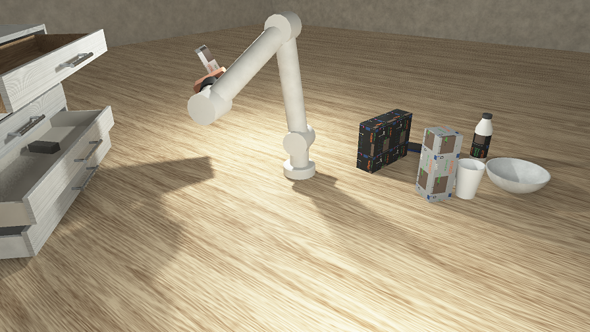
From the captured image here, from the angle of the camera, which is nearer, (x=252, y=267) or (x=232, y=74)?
(x=252, y=267)

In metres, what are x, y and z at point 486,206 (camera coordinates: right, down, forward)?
(0.536, 0.114, 1.107)

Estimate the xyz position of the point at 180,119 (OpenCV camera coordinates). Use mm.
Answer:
(-503, -204, 1737)

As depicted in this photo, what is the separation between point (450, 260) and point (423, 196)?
10.84 inches

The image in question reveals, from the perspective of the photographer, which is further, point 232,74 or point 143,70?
point 143,70

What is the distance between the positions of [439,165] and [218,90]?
2.032 ft

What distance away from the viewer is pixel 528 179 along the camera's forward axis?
3.987ft

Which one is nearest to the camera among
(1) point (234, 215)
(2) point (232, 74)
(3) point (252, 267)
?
(3) point (252, 267)

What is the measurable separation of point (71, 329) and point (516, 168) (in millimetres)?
1263

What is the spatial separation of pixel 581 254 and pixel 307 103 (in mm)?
1286

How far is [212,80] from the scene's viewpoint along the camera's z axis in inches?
42.13

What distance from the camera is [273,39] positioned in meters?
1.051

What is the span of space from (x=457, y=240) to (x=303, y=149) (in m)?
0.493

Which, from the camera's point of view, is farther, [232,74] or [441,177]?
[441,177]

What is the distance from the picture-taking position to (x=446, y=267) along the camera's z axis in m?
0.882

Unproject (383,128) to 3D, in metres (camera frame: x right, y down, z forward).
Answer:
(0.278, -0.119, 1.237)

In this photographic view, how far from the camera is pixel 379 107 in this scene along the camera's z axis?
188.7 cm

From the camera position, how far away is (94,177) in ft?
4.140

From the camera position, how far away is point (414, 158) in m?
1.383

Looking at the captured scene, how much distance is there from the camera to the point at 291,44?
1.093 meters

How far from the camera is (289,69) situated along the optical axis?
1.116m

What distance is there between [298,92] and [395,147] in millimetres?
403

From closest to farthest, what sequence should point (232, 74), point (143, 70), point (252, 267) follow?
point (252, 267), point (232, 74), point (143, 70)
